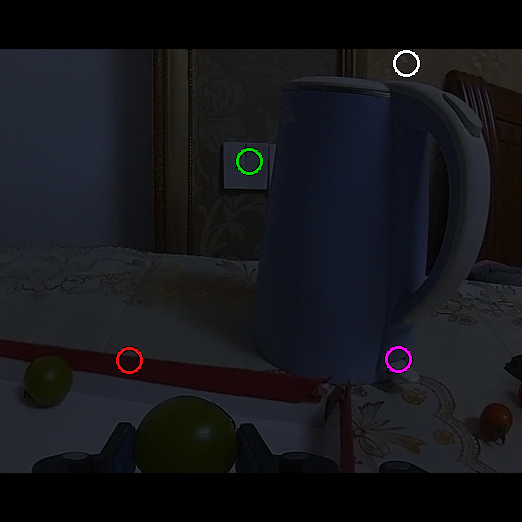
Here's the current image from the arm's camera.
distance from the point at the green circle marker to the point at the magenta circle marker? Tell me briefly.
Around 0.588 m.
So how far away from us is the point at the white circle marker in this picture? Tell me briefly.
Close to 0.925 m.
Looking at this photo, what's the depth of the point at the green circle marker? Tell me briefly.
Depth: 0.866 m.
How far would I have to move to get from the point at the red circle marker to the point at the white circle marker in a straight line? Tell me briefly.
Somewhere around 0.907 m.
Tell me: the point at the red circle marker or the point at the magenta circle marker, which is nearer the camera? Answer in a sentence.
That's the point at the red circle marker.
